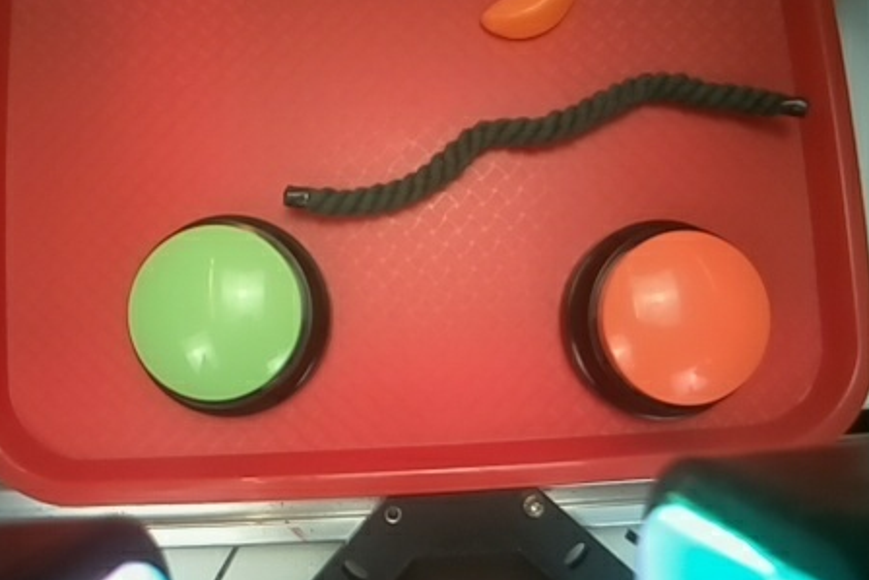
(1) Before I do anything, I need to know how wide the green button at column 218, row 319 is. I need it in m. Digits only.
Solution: 0.069
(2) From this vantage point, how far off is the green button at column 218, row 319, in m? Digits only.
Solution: 0.249
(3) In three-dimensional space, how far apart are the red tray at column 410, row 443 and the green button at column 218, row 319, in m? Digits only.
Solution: 0.099
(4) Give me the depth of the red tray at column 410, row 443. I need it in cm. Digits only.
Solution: 28.4
